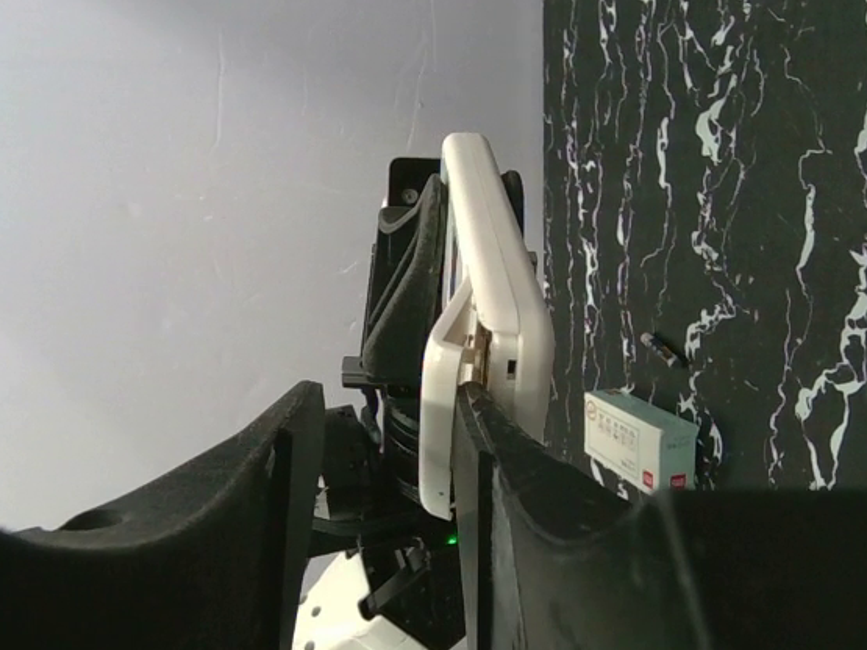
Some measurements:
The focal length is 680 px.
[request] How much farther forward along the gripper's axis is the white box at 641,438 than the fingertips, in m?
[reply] The white box at 641,438: 0.177 m.
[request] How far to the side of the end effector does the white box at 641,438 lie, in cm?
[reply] Looks like 18.0 cm right.
